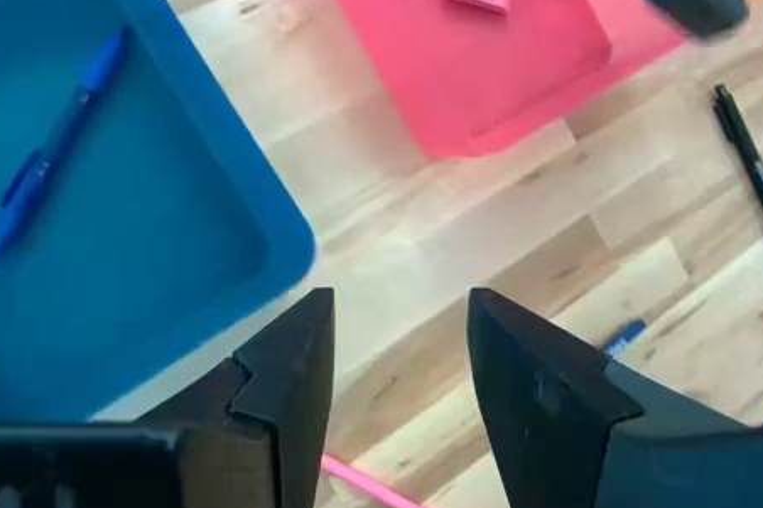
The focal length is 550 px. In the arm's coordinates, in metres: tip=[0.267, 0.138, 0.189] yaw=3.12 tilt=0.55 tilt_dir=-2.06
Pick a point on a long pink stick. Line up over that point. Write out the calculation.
Long pink stick: pixel (335, 468)
Spot straight below the gripper: (282, 303)
Gap right in the image ≈ 0.031 m
Gap up in the image ≈ -0.090 m
Image right, in the arm's axes = (cos(yaw), sin(yaw)) = (cos(3.12), sin(3.12)) = (-1.000, 0.022)
Image up, in the arm's axes = (-sin(yaw), cos(yaw)) = (-0.022, -1.000)
Move = gap right × image right + gap up × image up = 0.031 × (-1.000, 0.022) + (-0.090) × (-0.022, -1.000) = (-0.029, 0.091) m
New position = tip + move = (0.267, 0.138) + (-0.029, 0.091) = (0.238, 0.229) m
Length of the move = √((-0.029)² + 0.091²) = 0.096 m
Already lined up (within 0.02 m)? 0.096 ≥ 0.02, so no
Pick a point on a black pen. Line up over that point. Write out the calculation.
Black pen: pixel (730, 117)
Spot straight below the gripper: (282, 303)
Gap right in the image ≈ 0.327 m
Gap up in the image ≈ 0.135 m
Image right, in the arm's axes = (cos(yaw), sin(yaw)) = (cos(3.12), sin(3.12)) = (-1.000, 0.022)
Image up, in the arm's axes = (-sin(yaw), cos(yaw)) = (-0.022, -1.000)
Move = gap right × image right + gap up × image up = 0.327 × (-1.000, 0.022) + 0.135 × (-0.022, -1.000) = (-0.330, -0.128) m
New position = tip + move = (0.267, 0.138) + (-0.330, -0.128) = (-0.063, 0.010) m
Length of the move = √((-0.330)² + (-0.128)²) = 0.354 m
Already lined up (within 0.02 m)? 0.354 ≥ 0.02, so no
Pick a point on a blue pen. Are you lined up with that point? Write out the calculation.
Blue pen: pixel (24, 196)
Spot straight below the gripper: (282, 303)
Gap right in the image ≈ -0.130 m
Gap up in the image ≈ 0.053 m
Image right, in the arm's axes = (cos(yaw), sin(yaw)) = (cos(3.12), sin(3.12)) = (-1.000, 0.022)
Image up, in the arm's axes = (-sin(yaw), cos(yaw)) = (-0.022, -1.000)
Move = gap right × image right + gap up × image up = -0.130 × (-1.000, 0.022) + 0.053 × (-0.022, -1.000) = (0.129, -0.056) m
New position = tip + move = (0.267, 0.138) + (0.129, -0.056) = (0.396, 0.082) m
Length of the move = √(0.129² + (-0.056)²) = 0.141 m
Lined up (within 0.02 m)? 0.141 ≥ 0.02, so no
